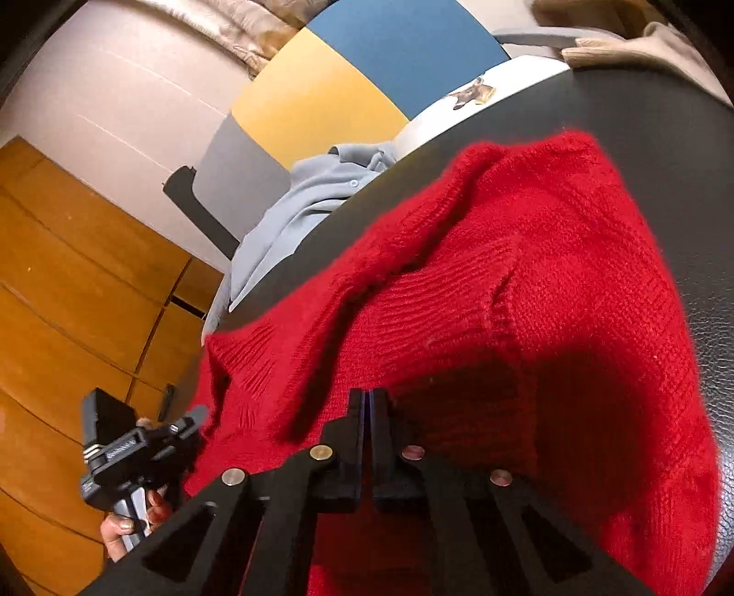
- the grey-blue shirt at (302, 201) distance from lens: 63 centimeters.
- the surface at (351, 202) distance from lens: 32 centimeters.
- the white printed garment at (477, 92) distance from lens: 38 centimeters.
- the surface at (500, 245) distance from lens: 10 centimeters.
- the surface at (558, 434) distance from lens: 7 centimeters.
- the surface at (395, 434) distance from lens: 9 centimeters.
